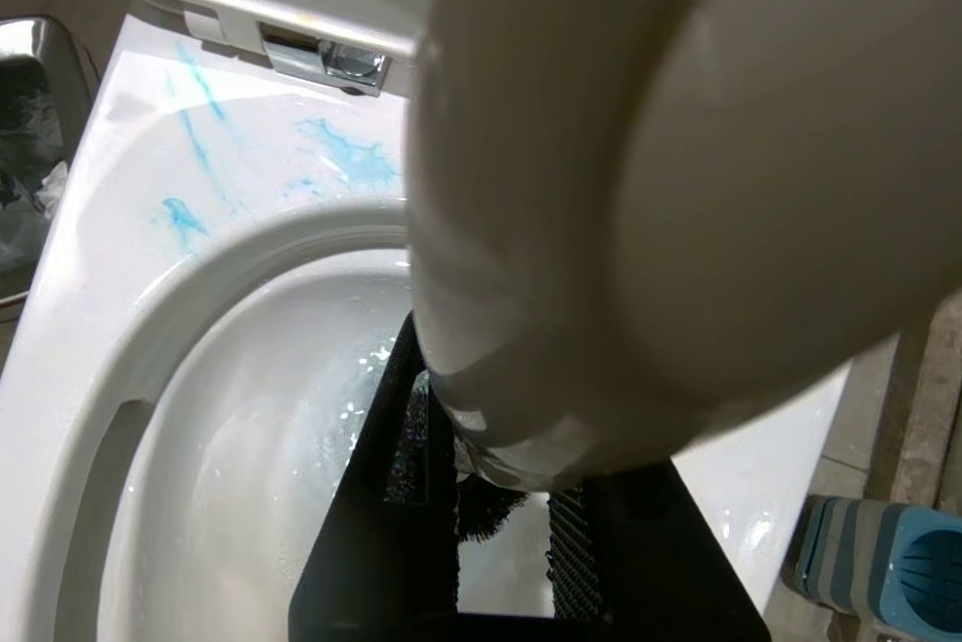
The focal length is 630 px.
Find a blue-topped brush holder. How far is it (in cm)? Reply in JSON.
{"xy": [903, 564], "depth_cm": 53.2}
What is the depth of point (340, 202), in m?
0.316
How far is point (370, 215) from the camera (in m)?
0.328
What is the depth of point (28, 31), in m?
0.489
